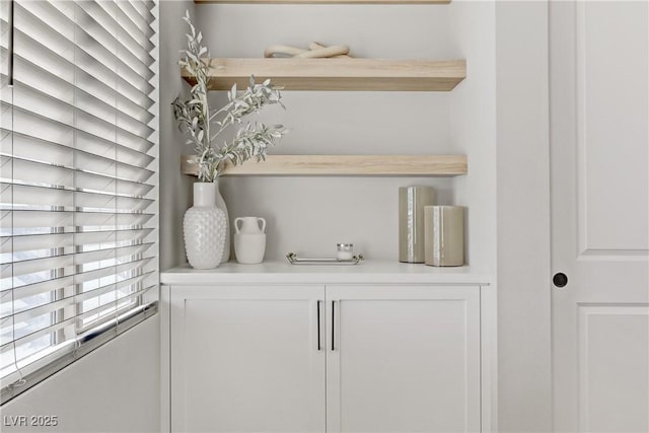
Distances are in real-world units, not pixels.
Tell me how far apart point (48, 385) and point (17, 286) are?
21cm

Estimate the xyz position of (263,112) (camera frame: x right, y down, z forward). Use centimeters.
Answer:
(-26, -45, 222)

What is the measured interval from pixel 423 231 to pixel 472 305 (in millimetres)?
417

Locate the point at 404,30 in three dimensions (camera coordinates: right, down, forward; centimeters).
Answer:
(35, -81, 226)

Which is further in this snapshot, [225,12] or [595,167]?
[225,12]

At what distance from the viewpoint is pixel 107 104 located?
1.33 meters

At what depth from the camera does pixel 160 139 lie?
5.76 ft

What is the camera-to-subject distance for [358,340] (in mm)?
1746

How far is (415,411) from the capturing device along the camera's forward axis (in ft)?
5.75

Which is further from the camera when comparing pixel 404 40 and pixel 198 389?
pixel 404 40

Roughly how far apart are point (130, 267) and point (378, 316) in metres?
0.81

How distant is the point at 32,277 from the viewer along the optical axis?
41.7 inches

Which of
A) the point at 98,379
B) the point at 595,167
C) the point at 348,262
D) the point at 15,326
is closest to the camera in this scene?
the point at 15,326

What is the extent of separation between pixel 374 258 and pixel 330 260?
280 millimetres

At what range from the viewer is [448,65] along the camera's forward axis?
1966mm

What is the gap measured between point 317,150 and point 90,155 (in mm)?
1144

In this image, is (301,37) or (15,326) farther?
(301,37)

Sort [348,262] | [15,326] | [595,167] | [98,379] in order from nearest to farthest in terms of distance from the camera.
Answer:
1. [15,326]
2. [98,379]
3. [595,167]
4. [348,262]

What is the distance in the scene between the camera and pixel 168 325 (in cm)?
173

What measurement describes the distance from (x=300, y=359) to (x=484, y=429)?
659 mm

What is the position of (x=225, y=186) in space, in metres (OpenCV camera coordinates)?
(-0.42, -0.13, 2.22)

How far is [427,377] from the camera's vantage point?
1.75 m

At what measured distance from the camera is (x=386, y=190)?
2.23 meters
